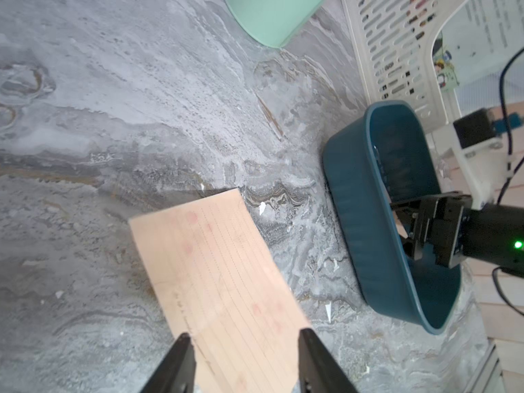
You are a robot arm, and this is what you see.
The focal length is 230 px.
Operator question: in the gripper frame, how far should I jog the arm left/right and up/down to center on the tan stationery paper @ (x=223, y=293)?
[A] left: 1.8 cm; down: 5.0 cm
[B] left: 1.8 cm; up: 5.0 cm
[A]
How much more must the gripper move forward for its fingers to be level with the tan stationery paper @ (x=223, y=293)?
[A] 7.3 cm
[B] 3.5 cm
[A]
